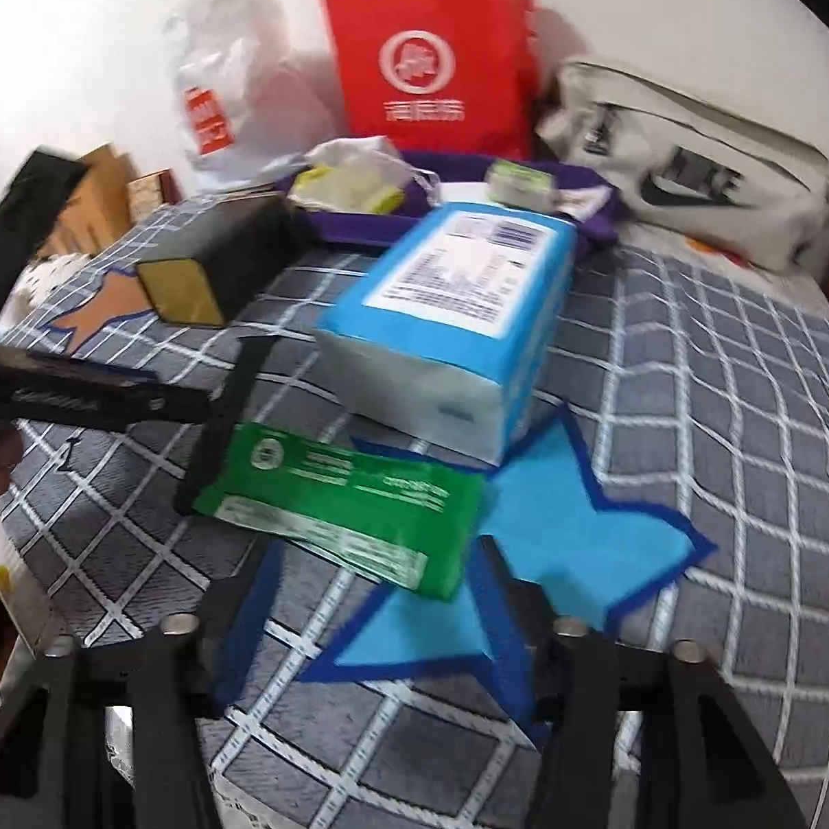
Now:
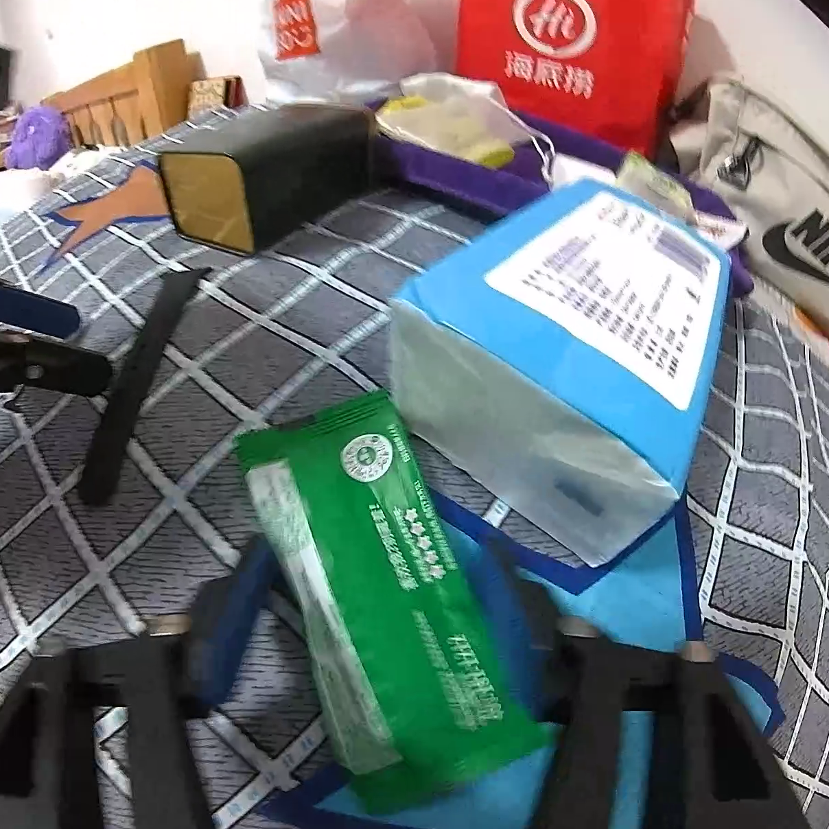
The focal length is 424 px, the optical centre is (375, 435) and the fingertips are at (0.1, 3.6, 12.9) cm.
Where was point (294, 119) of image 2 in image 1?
[230, 214]
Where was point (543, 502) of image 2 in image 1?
[445, 429]
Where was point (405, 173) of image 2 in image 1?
[322, 236]
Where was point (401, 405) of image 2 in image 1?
[343, 398]
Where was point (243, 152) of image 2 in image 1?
[199, 252]
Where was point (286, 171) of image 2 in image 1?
[235, 257]
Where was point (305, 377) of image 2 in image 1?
[277, 397]
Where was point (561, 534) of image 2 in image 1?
[465, 448]
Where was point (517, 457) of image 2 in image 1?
[414, 403]
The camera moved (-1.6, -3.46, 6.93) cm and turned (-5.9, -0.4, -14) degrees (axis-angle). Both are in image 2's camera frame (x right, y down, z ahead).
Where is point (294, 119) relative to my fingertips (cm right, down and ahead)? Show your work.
Match in image 1: (230, 214)
Lens distortion: too large to triangulate
Estimated depth: about 19.3 cm
Right of the camera: about -4.7 cm
Down from the camera: about -18.4 cm
Offset = (right, down, depth) - fingertips = (-4.7, -18.4, 19.3) - (0.1, 3.6, 12.9) = (-4.8, -22.0, 6.4) cm
Is that point where the fingertips would close? no
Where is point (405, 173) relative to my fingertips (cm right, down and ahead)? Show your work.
Match in image 1: (322, 236)
Lens distortion: too large to triangulate
Estimated depth: about 23.9 cm
Right of the camera: about 2.0 cm
Down from the camera: about -17.2 cm
Offset = (right, down, depth) - fingertips = (2.0, -17.2, 23.9) - (0.1, 3.6, 12.9) = (1.9, -20.8, 11.0) cm
Is that point where the fingertips would close? no
